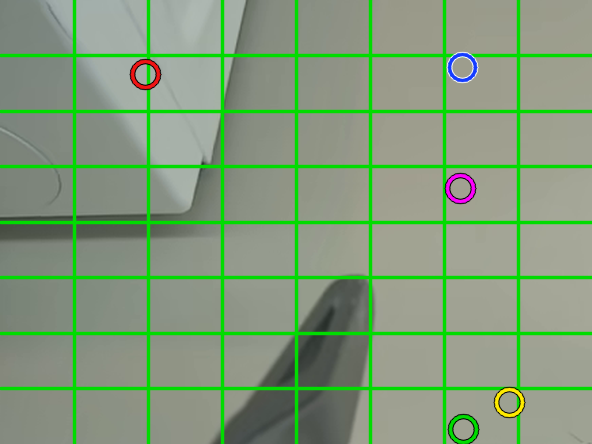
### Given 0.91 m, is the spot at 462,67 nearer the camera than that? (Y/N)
Y

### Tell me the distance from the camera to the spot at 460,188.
about 0.439 m

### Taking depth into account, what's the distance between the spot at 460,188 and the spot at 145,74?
about 0.197 m

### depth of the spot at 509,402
about 0.347 m

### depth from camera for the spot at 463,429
about 0.344 m

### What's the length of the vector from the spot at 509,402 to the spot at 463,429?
about 0.030 m

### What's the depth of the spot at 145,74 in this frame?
about 0.383 m

